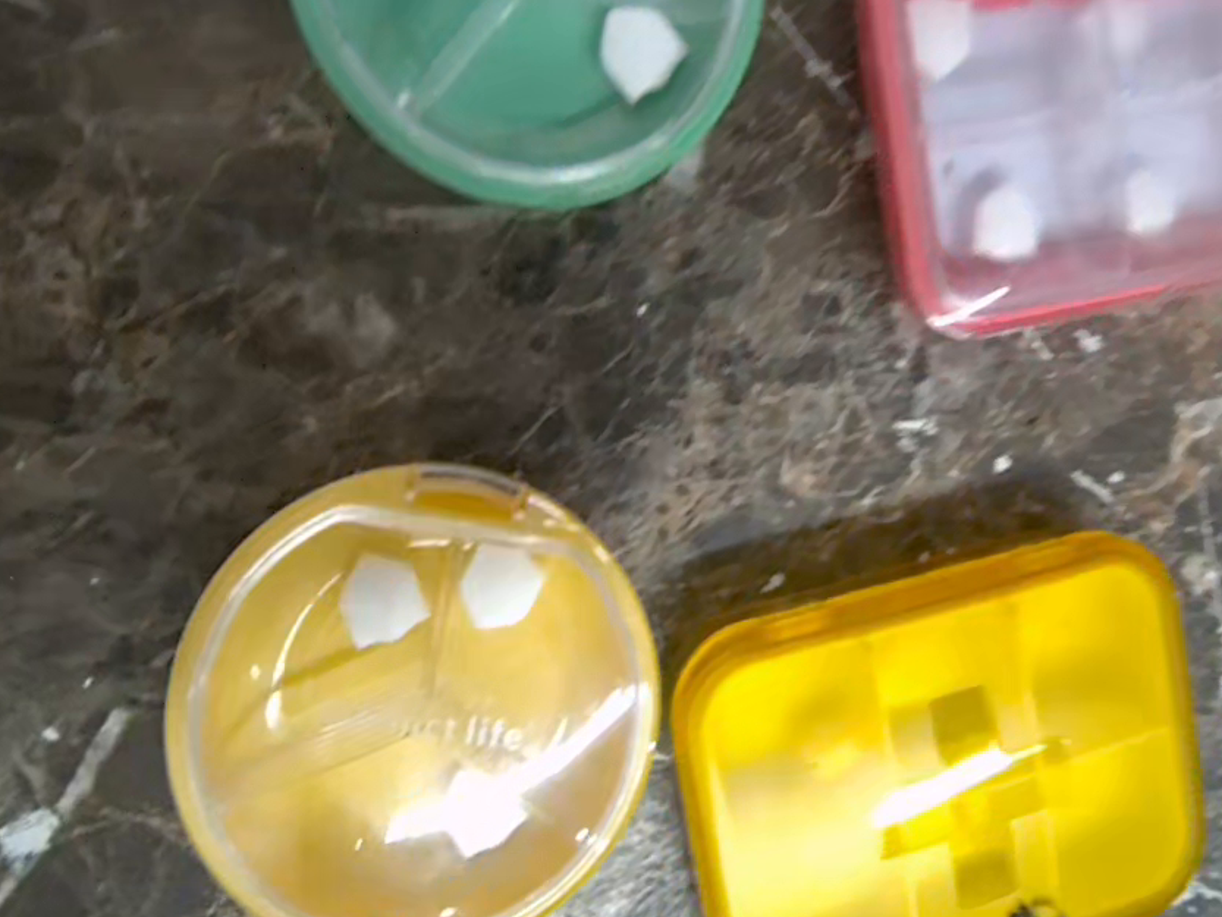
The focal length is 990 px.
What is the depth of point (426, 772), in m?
0.169
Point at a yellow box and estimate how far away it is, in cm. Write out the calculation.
Position in the image: (939, 743)
Opposite edges: (695, 853), (1191, 717)
Apparent span = √((1191 − 695)² + (853 − 717)²) = 514 px
True span ≈ 9.7 cm
Distance = focal length × true span / apparent span = 990 × 9.7 / 514 = 18.7 cm
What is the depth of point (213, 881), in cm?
17.0
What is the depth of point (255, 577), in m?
0.150
